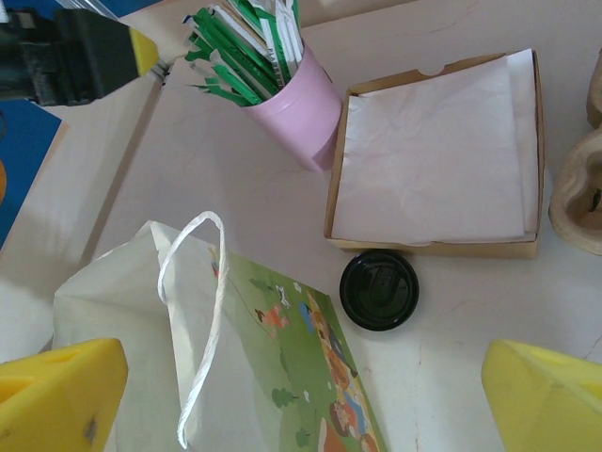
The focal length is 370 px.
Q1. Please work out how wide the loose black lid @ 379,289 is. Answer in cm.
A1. 8.8 centimetres

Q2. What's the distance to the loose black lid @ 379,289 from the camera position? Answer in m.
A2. 0.420 metres

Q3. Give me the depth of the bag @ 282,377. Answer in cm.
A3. 26.9 centimetres

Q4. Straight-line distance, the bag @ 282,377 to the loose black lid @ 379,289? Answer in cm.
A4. 18.7 centimetres

